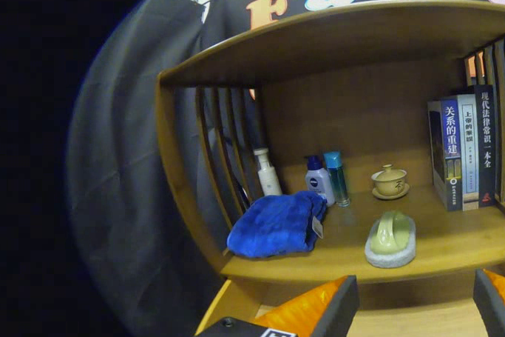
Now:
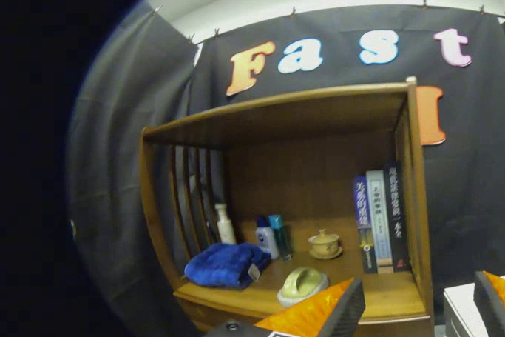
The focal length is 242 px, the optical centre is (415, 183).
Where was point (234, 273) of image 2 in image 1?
[299, 233]
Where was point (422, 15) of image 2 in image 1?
out of view
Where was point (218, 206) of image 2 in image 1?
[258, 151]
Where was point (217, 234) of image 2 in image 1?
[259, 186]
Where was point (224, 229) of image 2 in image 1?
[267, 179]
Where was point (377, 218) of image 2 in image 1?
[468, 146]
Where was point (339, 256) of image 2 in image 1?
[405, 195]
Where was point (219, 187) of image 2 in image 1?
[256, 130]
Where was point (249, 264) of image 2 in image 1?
[311, 217]
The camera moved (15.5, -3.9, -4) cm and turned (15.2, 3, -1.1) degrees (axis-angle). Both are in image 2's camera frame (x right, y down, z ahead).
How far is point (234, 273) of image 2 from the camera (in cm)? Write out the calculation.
Same point in image 1: (299, 233)
Lens distortion: too large to triangulate
Depth by eye: about 36.4 cm
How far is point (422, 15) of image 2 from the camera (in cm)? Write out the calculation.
Same point in image 1: out of view, so can't triangulate
Depth by eye: about 97.6 cm
